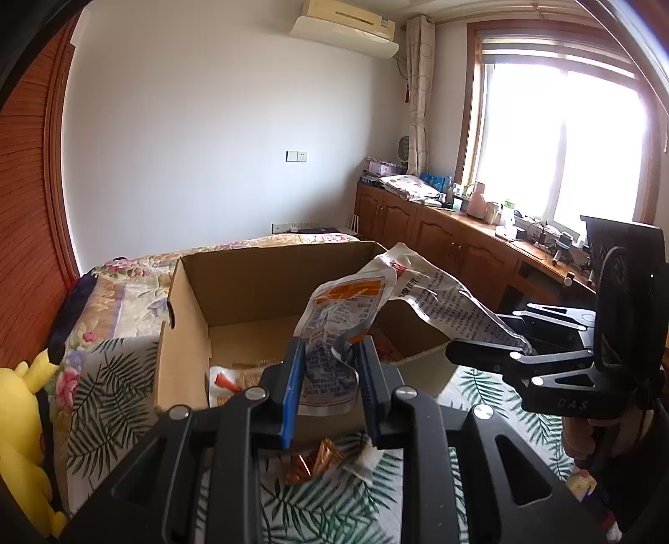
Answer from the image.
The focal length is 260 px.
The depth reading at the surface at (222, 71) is 124 centimeters.
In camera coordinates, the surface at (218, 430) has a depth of 6 centimeters.
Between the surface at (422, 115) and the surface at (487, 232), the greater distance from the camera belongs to the surface at (422, 115).
